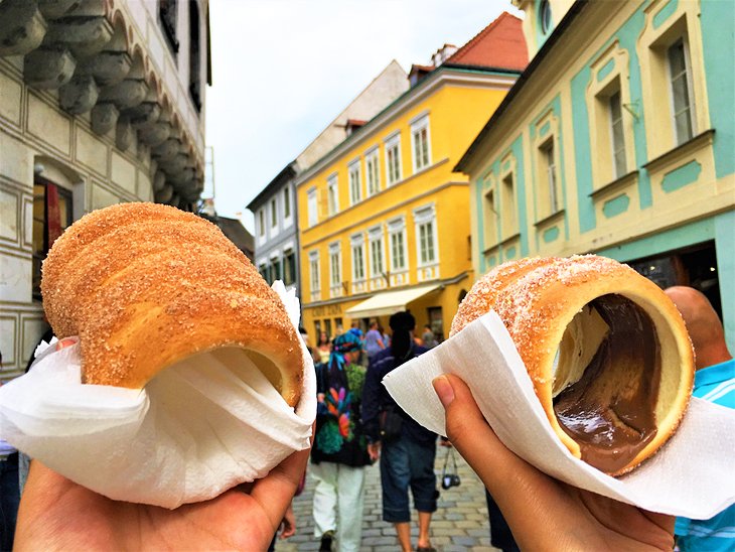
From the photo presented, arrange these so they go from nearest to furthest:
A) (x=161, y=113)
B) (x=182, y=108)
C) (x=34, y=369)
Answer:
(x=34, y=369) → (x=161, y=113) → (x=182, y=108)

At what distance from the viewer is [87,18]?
4.24 m

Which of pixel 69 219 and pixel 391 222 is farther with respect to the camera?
pixel 391 222

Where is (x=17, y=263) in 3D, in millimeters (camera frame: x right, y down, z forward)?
(-2855, -103, 4258)

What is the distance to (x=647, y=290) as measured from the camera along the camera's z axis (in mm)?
1192

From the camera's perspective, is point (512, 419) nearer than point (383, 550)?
Yes

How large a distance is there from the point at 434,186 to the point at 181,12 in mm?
12010

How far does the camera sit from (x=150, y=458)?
1.07 metres

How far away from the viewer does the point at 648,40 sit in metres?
6.99

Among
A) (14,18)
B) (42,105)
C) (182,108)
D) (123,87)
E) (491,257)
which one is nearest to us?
(14,18)

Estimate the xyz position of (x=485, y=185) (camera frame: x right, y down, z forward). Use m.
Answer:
(3.26, -2.48, 14.38)

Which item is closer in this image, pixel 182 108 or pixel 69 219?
pixel 69 219

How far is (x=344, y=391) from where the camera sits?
5020mm

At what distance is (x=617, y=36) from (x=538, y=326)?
8.33 meters

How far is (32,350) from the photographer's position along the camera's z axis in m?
4.53

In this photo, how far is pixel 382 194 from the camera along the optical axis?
22359 millimetres

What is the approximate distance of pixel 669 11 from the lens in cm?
656

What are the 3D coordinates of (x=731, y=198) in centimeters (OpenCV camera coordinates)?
(400, -85, 573)

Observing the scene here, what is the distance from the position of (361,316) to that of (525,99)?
12.1 meters

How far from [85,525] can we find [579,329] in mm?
1334

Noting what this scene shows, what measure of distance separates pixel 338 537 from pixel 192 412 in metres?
4.14

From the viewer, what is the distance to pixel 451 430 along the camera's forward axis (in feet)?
4.33

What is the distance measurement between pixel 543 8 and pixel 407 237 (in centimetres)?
1027
